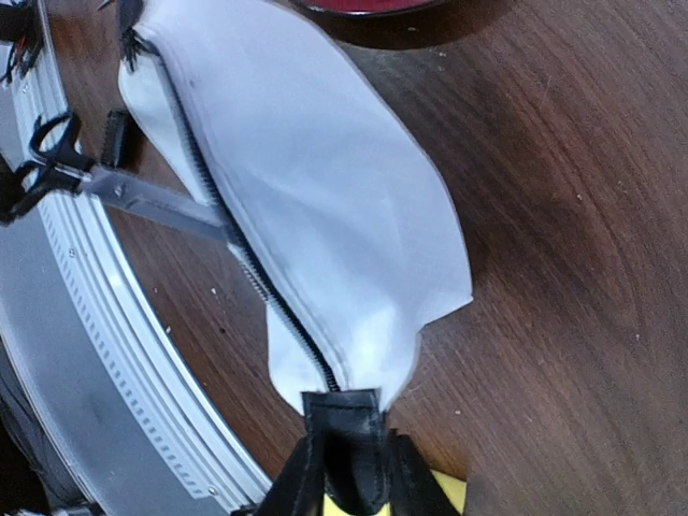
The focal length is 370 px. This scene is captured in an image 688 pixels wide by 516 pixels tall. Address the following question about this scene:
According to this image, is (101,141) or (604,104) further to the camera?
(101,141)

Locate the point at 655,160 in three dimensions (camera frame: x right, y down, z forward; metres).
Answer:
(0.151, -0.047, 0.132)

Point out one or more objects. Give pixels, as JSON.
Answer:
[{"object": "white pouch", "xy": [313, 183]}]

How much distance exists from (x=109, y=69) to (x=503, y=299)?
36.7 centimetres

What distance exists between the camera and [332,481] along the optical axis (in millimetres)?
77

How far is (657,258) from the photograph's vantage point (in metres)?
0.139

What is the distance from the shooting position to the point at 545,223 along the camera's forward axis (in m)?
0.159

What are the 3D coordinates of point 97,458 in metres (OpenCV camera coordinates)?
(-0.366, 0.295, 0.384)

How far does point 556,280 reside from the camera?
6.34 inches

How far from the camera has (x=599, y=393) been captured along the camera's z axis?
0.158m

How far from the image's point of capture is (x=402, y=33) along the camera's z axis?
16.8 centimetres

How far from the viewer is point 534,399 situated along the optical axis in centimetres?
17.2

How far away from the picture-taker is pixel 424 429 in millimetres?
199

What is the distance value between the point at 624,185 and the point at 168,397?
1.193 feet

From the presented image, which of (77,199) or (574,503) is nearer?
(574,503)

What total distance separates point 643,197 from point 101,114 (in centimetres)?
40.9

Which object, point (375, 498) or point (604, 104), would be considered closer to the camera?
point (375, 498)

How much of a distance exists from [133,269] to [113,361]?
116mm
